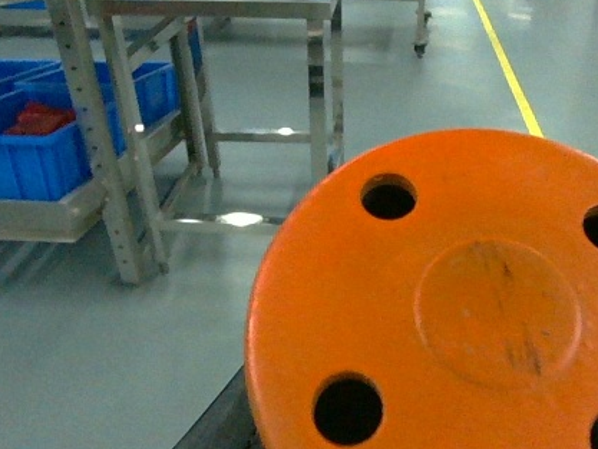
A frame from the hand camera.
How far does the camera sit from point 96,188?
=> The distance between the lens and point 96,188 is 1.50 m.
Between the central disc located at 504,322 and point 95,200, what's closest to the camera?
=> Checking the central disc located at 504,322 against point 95,200, the one with less depth is the central disc located at 504,322.
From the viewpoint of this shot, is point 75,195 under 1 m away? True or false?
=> False.
